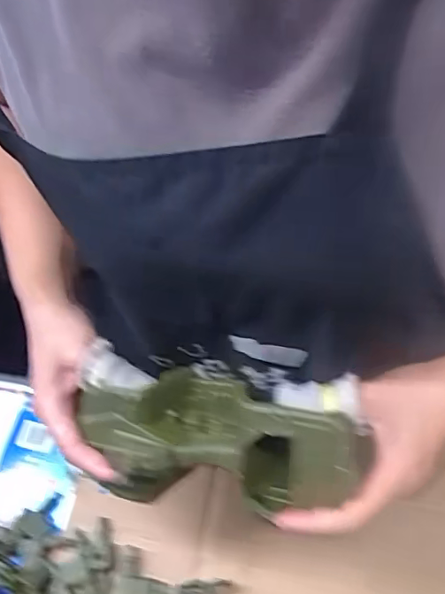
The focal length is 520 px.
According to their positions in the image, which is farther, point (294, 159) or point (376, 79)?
point (294, 159)

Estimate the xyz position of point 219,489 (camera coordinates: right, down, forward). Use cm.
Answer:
(-0.3, 18.5, 50.1)

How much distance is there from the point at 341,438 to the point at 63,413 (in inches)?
6.87

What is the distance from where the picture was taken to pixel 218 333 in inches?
11.77

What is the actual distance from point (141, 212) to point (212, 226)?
0.03 m

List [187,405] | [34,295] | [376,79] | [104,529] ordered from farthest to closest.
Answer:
[104,529]
[34,295]
[187,405]
[376,79]

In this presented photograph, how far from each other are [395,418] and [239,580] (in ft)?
0.90

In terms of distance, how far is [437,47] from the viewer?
16.9 cm

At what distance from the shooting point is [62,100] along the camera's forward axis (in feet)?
0.76

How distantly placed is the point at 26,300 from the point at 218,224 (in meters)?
0.20

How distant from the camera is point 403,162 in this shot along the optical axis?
18.6 centimetres

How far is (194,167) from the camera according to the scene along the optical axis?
21.7 centimetres

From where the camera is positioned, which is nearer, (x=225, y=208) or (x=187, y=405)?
(x=225, y=208)

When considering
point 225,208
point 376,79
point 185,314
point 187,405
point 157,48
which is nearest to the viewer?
point 376,79

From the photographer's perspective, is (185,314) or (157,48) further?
(185,314)

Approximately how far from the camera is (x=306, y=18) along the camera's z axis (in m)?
0.17

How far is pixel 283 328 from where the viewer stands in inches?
10.73

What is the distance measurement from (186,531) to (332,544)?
13.8cm

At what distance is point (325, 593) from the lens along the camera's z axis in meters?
0.47

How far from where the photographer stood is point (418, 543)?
0.47 meters

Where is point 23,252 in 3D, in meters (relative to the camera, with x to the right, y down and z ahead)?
(-0.143, -0.032, 0.378)

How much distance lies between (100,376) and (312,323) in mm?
151

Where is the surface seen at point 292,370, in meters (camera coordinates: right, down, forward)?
(0.042, 0.044, 0.310)
